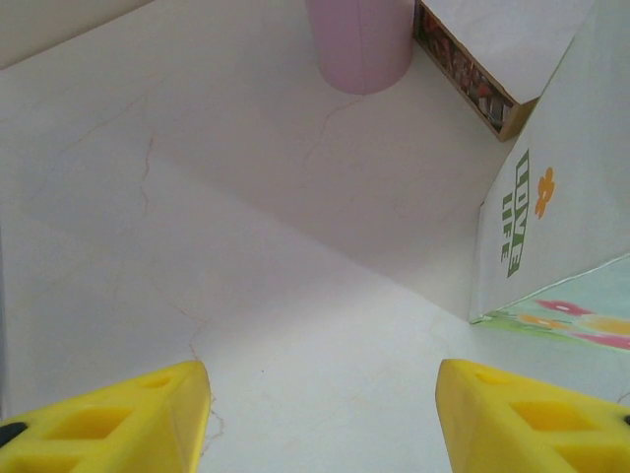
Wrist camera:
Find out if point (471,69) is farther than 70 cm from the camera
Reply YES or NO.
NO
So is the bare pale table located at (246,246) further from the camera than 70 cm, would you say? Reply YES or NO.
NO
Determine whether point (288,211) is located at a distance greater than 20 cm from the camera. Reply YES or NO.
YES
Estimate the true distance between point (471,69) and the bare pale table located at (246,246). (Unit: cm) Reply in plain English.
27.1 cm or so.
